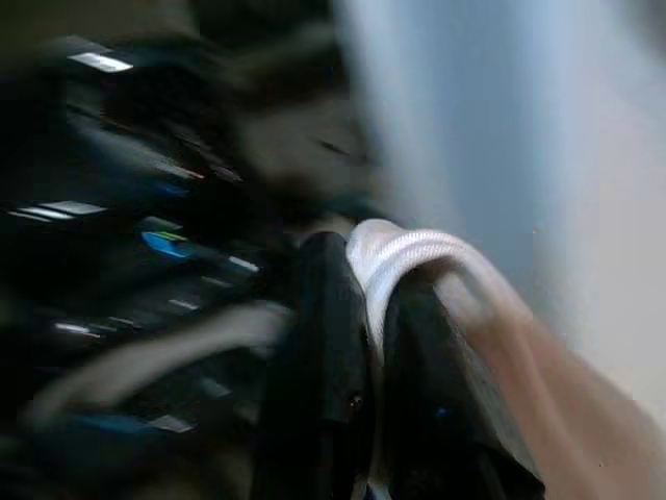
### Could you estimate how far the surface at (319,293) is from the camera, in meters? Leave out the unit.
0.068

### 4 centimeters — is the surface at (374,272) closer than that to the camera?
no

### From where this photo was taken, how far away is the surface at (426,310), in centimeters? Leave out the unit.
7.6

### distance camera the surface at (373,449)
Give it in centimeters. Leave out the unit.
6.6

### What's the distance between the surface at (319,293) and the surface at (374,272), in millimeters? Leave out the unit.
12

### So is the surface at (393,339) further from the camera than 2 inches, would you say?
yes

